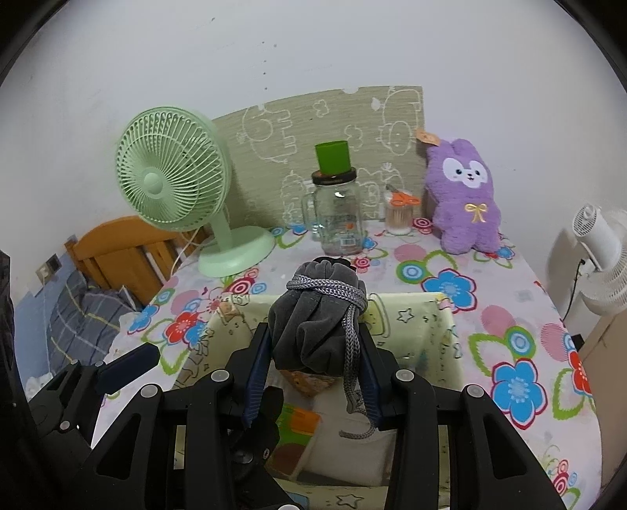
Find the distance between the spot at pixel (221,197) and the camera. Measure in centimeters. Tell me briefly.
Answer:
In this image, the depth of the spot at pixel (221,197) is roughly 33 cm.
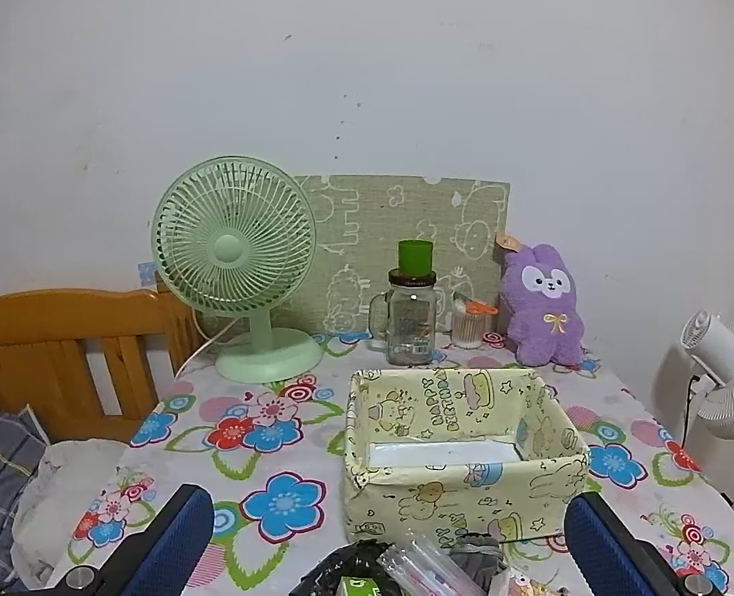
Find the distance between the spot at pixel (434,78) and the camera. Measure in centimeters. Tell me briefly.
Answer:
In this image, the depth of the spot at pixel (434,78) is roughly 65 cm.
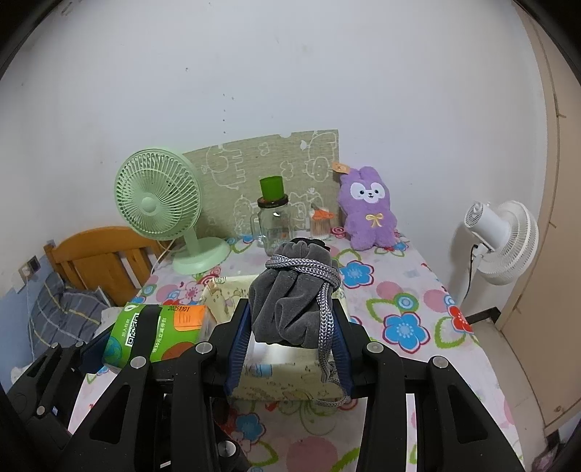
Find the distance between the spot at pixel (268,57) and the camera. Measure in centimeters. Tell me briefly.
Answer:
In this image, the depth of the spot at pixel (268,57) is roughly 42 cm.
